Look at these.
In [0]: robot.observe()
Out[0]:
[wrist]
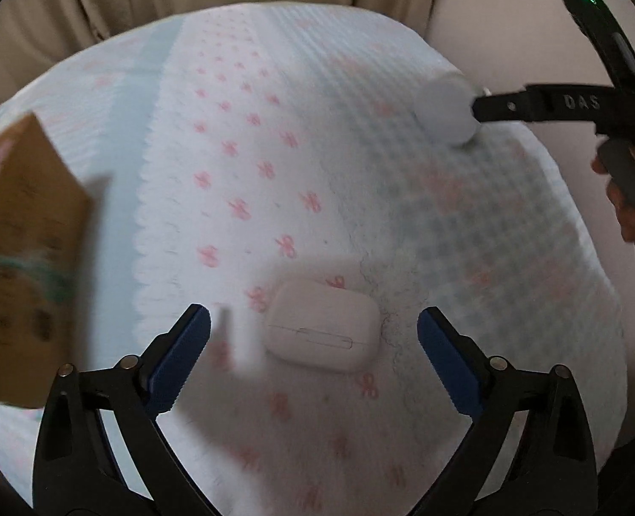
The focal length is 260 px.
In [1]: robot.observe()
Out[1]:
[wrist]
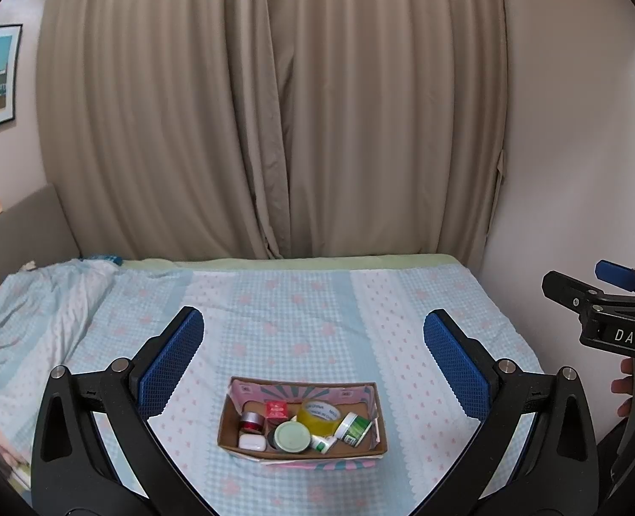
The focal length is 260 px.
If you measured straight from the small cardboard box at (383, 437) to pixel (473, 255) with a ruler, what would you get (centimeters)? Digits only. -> 107.3
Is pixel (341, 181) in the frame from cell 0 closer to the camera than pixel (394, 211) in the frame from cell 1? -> Yes
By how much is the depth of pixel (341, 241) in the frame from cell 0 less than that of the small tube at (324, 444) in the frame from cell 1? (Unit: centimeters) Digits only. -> 29.7
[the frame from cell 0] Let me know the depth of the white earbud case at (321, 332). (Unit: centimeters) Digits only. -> 14.2
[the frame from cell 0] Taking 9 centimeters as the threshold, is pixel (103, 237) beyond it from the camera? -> Yes
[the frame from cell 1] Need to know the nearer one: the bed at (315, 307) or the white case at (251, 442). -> white case
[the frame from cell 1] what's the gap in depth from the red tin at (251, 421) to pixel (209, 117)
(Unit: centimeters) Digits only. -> 28.1
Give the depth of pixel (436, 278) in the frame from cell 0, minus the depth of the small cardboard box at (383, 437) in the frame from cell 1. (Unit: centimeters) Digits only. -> -25.7
